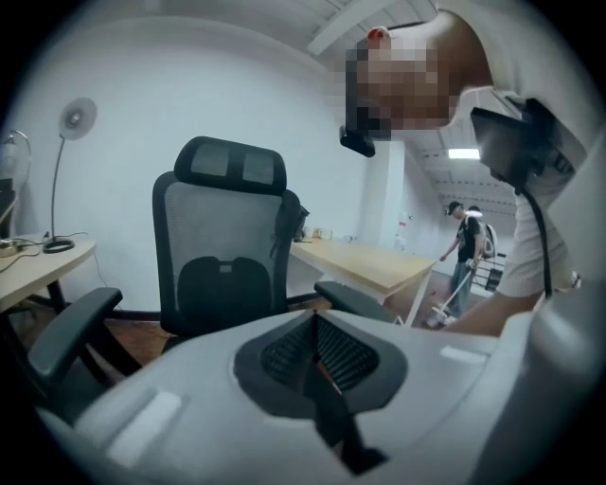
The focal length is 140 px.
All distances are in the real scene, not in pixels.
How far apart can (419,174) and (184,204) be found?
3893 millimetres

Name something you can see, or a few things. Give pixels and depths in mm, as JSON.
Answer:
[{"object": "chair", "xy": [222, 255], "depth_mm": 383}]

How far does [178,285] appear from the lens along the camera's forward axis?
31.6cm

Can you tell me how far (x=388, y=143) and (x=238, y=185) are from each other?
1.886 m

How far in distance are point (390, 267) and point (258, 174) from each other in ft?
1.996

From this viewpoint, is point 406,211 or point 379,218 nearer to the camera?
point 379,218

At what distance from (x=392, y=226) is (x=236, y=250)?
185.2cm

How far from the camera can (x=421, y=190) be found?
105.06 inches

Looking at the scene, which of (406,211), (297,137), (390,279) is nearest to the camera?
(390,279)

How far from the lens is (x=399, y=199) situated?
1.671 metres

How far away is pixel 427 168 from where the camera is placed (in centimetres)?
249.9

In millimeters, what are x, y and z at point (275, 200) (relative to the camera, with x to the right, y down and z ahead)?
(-97, -133, 449)

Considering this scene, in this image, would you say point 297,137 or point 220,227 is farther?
point 297,137

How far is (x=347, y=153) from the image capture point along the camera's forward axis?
1.313 meters

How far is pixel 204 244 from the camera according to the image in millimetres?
355

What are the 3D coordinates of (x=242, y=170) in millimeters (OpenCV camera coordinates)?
(-181, -208, 372)

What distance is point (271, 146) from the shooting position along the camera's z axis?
0.907m

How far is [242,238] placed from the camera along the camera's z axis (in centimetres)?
41.0
